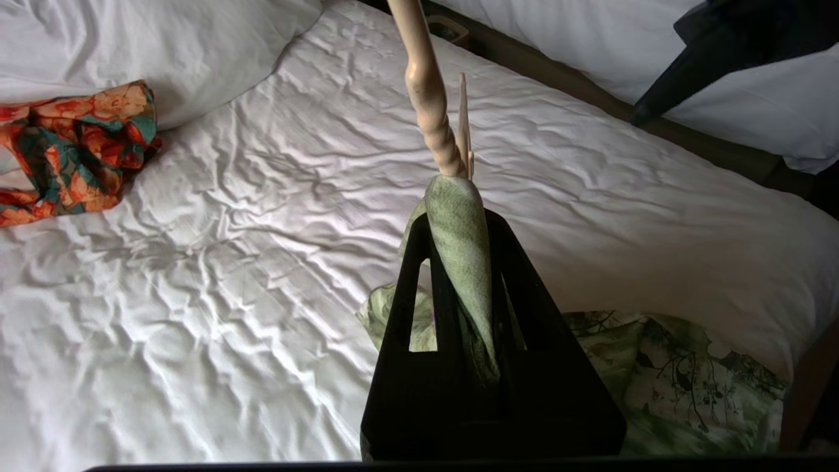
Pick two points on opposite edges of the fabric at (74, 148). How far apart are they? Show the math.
True span ≈ 20.3 cm
Edge pixels: (66, 98), (85, 211)
Span in the image = √((85 - 66)² + (211 - 98)²) = 115 px
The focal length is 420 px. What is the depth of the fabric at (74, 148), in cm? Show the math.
Depth = focal length × true span / span in the image = 420 × 20.3 / 115 = 74.1 cm
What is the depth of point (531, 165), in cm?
68.1
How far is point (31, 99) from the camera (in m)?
0.765
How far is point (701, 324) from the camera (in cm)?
49.1
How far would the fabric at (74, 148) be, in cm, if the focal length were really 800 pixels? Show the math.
Depth = focal length × true span / span in the image = 800 × 20.3 / 115 = 141.2 cm
